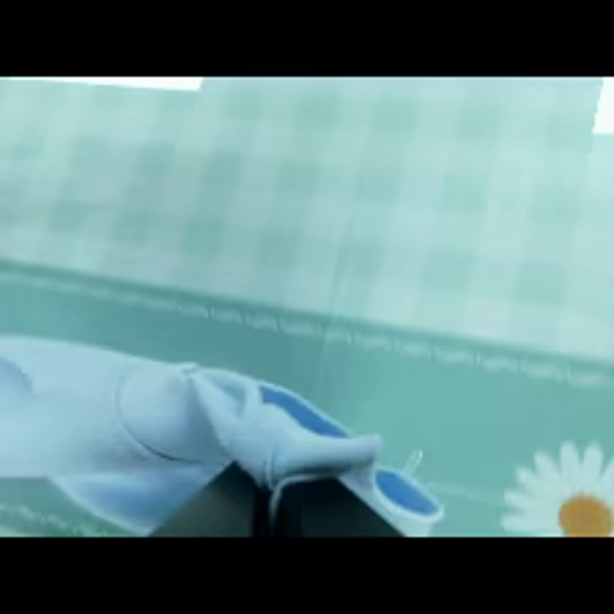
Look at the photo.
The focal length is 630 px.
estimated depth of the surface at (100, 242):
25 inches
estimated depth of the surface at (609, 267):
21 inches
estimated depth of the surface at (524, 316):
21 inches
estimated depth of the surface at (305, 354):
22 inches
